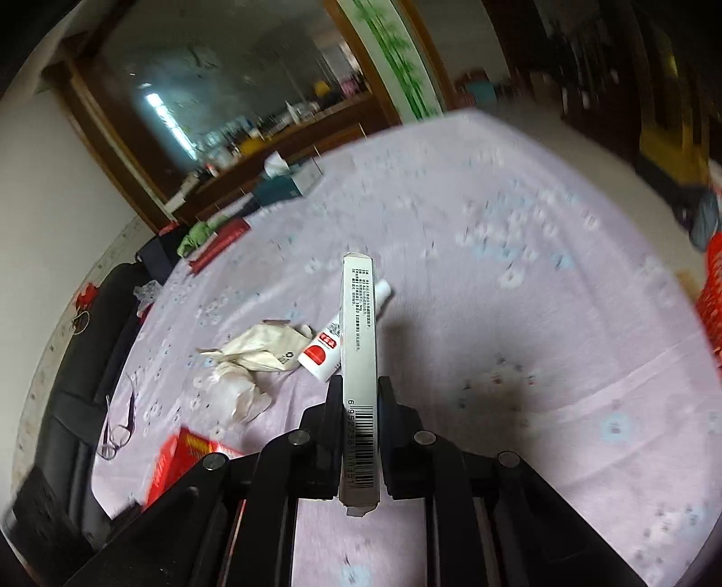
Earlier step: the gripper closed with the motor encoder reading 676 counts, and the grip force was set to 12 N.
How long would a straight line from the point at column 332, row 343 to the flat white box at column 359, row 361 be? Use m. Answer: It's about 0.104 m.
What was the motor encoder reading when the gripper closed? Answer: 676 counts
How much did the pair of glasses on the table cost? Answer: I can't tell the price of the glasses from a photo.
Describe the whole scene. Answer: A black gripper holds a narrow white box with a barcode above a table covered in a pale, flower-patterned cloth. A white tube with red markings, crumpled wrappers, a pair of glasses and some red packaging are also on the table. Behind it are a dark seat, a large wood-framed mirror or window, and a cluttered room.
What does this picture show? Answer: It shows a black gripper holding a slim white box over a table with a floral cloth and several small items on it.
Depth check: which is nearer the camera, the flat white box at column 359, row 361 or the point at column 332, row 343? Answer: Looks like the flat white box.
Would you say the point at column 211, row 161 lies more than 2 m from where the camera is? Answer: no
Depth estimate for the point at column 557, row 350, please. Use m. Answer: Its depth is about 0.148 m.
